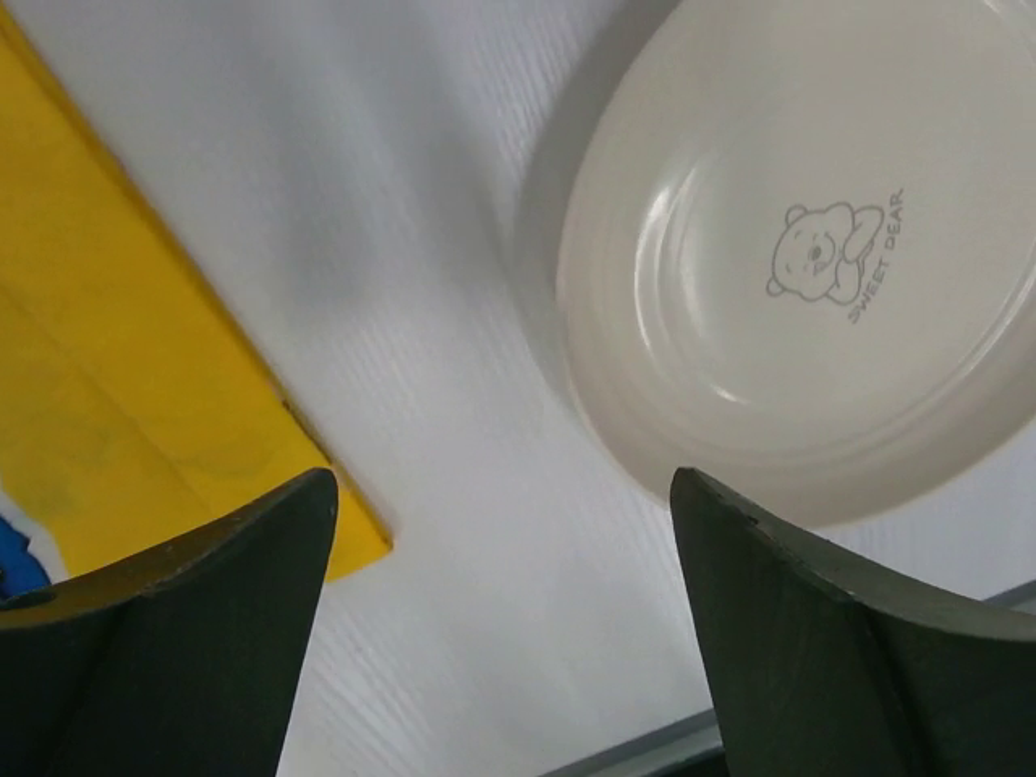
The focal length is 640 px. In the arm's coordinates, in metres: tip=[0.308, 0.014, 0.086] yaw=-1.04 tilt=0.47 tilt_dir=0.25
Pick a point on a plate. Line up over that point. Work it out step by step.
Plate: at (797, 306)
Going straight down, the gripper lands at: (475, 368)
Gap right in the picture ≈ 0.111 m
Gap up in the picture ≈ 0.019 m
Picture right, in the arm's axes = (cos(yaw), sin(yaw)) = (cos(-1.04), sin(-1.04)) = (0.506, -0.862)
Picture up, in the arm's axes = (-sin(yaw), cos(yaw)) = (0.862, 0.506)
Move = gap right × picture right + gap up × picture up = 0.111 × (0.506, -0.862) + 0.019 × (0.862, 0.506) = (0.073, -0.086) m
Goal = tip + move = (0.308, 0.014) + (0.073, -0.086) = (0.381, -0.072) m
Length of the move = √(0.073² + (-0.086)²) = 0.113 m
Lined up before moving (within 0.02 m)? 0.113 ≥ 0.02, so no
